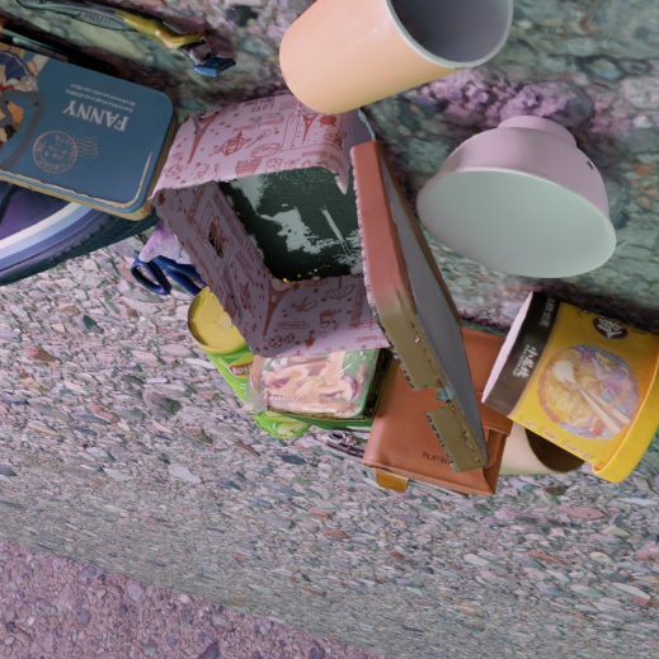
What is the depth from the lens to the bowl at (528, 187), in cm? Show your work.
Edge pixels: (416, 203), (609, 204)
Real size parallel to the image plane ≈ 11.5 cm
Size in the image = sqrt((609 - 416)^2 + (204 - 203)^2) = 193 px
Focal length ≈ 1170 px
Depth = focal length * real size / size in the image = 1170 * 11.5 / 193 = 69.7 cm
